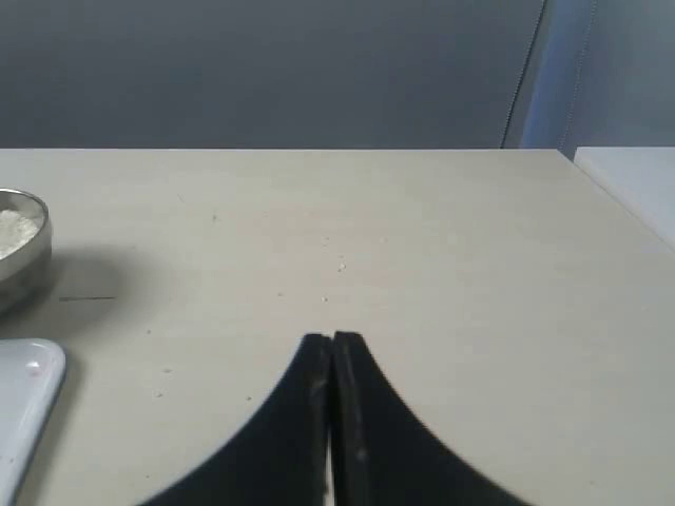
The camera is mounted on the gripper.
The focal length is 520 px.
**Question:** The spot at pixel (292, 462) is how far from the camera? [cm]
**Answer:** I'd say 6.8cm.

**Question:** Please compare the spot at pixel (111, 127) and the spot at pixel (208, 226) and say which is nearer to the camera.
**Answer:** Pretty sure it's the spot at pixel (208, 226).

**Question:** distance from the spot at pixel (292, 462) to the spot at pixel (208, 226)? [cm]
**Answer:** ~46.3cm

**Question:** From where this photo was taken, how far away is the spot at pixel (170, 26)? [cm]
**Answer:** It's 79.7cm away.

